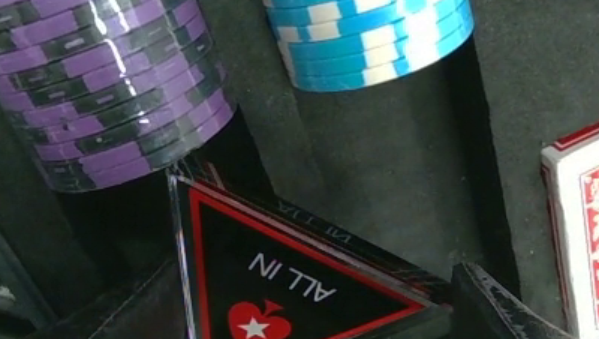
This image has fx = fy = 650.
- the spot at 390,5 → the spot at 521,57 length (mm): 46
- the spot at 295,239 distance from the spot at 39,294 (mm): 56
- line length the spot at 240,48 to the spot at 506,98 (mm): 62
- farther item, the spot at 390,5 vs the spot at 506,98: spot at 506,98
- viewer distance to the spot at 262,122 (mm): 133
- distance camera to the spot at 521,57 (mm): 141
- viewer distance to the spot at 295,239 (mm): 125
